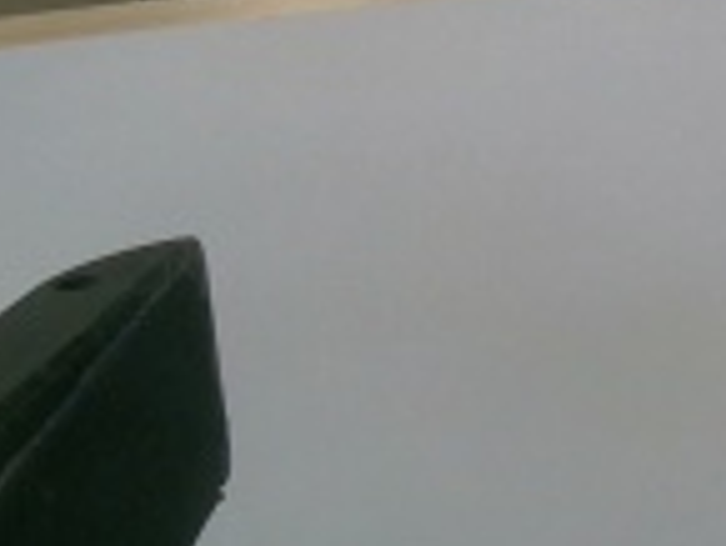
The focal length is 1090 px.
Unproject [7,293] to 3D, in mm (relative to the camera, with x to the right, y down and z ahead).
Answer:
(-82, 4, 286)

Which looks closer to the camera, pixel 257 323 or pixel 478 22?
pixel 257 323

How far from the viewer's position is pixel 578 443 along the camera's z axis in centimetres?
22.1

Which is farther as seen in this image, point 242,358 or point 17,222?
point 17,222

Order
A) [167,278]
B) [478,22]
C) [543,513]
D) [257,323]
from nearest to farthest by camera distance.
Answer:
[167,278] → [543,513] → [257,323] → [478,22]

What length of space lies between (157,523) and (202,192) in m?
0.235

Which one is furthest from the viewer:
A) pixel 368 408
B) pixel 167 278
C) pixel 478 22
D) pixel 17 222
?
pixel 478 22

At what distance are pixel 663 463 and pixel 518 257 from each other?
79 millimetres

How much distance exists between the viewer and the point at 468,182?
31.1cm

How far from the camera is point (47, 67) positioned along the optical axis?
39.5 cm

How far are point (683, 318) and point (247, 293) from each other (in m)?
0.105

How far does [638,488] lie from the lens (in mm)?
209

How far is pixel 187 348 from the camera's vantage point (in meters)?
0.092

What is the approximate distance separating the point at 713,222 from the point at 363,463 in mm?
122

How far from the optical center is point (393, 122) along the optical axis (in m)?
0.345

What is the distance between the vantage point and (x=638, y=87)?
35.4 centimetres

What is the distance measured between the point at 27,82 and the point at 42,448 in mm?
333

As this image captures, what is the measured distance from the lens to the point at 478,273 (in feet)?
0.897

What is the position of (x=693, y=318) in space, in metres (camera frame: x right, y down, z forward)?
(0.078, 0.011, 0.250)

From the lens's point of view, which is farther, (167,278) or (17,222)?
(17,222)

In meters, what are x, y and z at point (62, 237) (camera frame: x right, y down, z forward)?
(-0.075, -0.010, 0.305)

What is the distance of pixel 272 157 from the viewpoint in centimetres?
33.3

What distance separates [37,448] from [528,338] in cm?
18.6
